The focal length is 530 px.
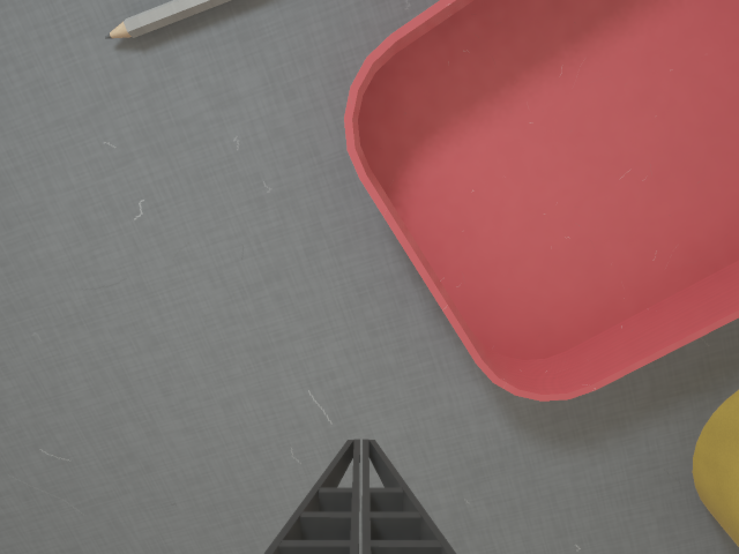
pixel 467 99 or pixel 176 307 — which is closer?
pixel 467 99

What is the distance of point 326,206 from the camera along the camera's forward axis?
24.8 centimetres

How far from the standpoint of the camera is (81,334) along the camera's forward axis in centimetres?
27.2

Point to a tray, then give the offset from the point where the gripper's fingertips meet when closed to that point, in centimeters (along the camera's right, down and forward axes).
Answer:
[560,178], offset (8.8, -8.9, 10.0)

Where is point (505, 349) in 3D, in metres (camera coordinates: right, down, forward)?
(0.067, 0.036, 0.262)

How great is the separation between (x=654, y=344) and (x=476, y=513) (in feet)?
0.45

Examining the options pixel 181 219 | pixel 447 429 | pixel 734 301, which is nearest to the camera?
pixel 734 301

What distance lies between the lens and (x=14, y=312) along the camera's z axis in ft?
0.89

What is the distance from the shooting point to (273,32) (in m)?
0.23

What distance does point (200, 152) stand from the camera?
0.24 meters

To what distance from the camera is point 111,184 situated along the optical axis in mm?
250

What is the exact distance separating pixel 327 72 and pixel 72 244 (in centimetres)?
15.0

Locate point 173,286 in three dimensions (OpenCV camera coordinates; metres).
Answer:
(-0.098, 0.005, 0.263)

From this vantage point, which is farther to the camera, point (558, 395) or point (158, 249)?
point (158, 249)

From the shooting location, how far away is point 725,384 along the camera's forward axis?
265 millimetres

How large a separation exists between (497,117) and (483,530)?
0.729 ft

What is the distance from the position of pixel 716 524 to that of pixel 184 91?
0.35 m

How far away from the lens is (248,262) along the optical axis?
0.26 meters
